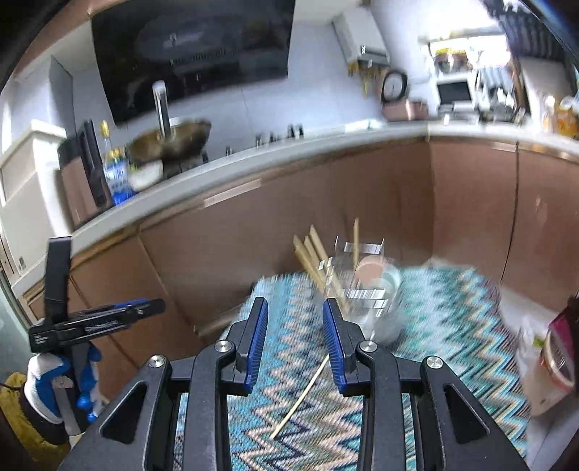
Input: What distance separates the spot at pixel (341, 60) from the camera?
Output: 42.2 in
Input: If I'm looking through this camera, how far away is the spot at pixel (169, 96)?
Output: 28.1 in
Input: How far from the camera would you say the spot at pixel (228, 279) is?
Output: 23.1 in
Input: Please report the distance between the lens and the spot at pixel (381, 318).
Output: 12.3 in
Input: distance the spot at pixel (228, 279) and the spot at pixel (381, 318)
Output: 16.4 in
